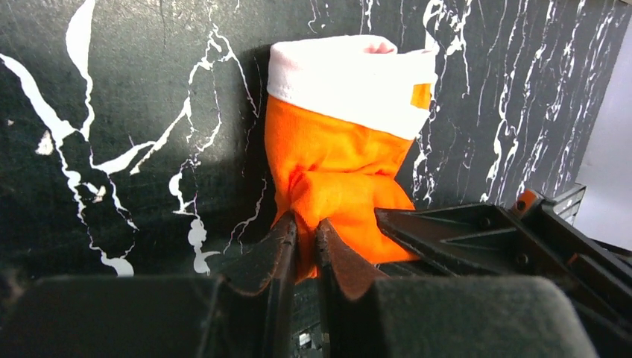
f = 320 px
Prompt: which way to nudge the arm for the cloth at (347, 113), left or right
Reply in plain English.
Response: Right, no doubt.

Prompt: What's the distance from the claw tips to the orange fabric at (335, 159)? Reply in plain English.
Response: That's about 3.1 centimetres.

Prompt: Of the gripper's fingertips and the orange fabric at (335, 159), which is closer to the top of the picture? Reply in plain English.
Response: The orange fabric at (335, 159) is closer to the top edge than the gripper's fingertips.

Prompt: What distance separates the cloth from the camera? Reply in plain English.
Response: Maybe 14.5 centimetres.

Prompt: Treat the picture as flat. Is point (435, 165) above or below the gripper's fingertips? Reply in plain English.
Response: In the picture, point (435, 165) is above the gripper's fingertips.

